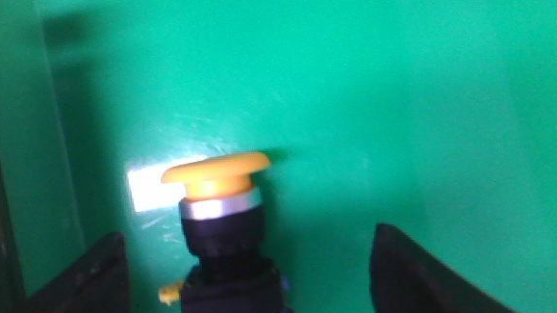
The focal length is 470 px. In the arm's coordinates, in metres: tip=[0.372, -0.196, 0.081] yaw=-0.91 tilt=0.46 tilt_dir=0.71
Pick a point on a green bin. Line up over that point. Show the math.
Green bin: at (374, 61)
Where the gripper would land: (260, 244)
Offset right in the picture ≈ 0.046 m
Offset up in the picture ≈ 0.068 m
Picture right, in the arm's axes = (cos(yaw), sin(yaw)) = (cos(-0.91), sin(-0.91)) = (0.614, -0.790)
Picture up, in the arm's axes = (-sin(yaw), cos(yaw)) = (0.790, 0.614)
Move = offset right × picture right + offset up × picture up = 0.046 × (0.614, -0.790) + 0.068 × (0.790, 0.614) = (0.082, 0.005) m
Target = tip + move = (0.372, -0.196) + (0.082, 0.005) = (0.454, -0.191) m
Distance to move = √(0.082² + 0.005²) = 0.082 m
Lined up before the move (within 0.02 m)? 0.082 ≥ 0.02, so no
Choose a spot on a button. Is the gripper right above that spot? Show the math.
Button: at (227, 244)
Where the gripper would land: (260, 244)
Offset right in the picture ≈ -0.011 m
Offset up in the picture ≈ 0.001 m
Picture right, in the arm's axes = (cos(yaw), sin(yaw)) = (cos(-0.91), sin(-0.91)) = (0.614, -0.790)
Picture up, in the arm's axes = (-sin(yaw), cos(yaw)) = (0.790, 0.614)
Move = offset right × picture right + offset up × picture up = -0.011 × (0.614, -0.790) + 0.001 × (0.790, 0.614) = (-0.006, 0.009) m
Target = tip + move = (0.372, -0.196) + (-0.006, 0.009) = (0.366, -0.187) m
Distance to move = √((-0.006)² + 0.009²) = 0.011 m
Lined up (within 0.02 m)? 0.011 < 0.02, so yes
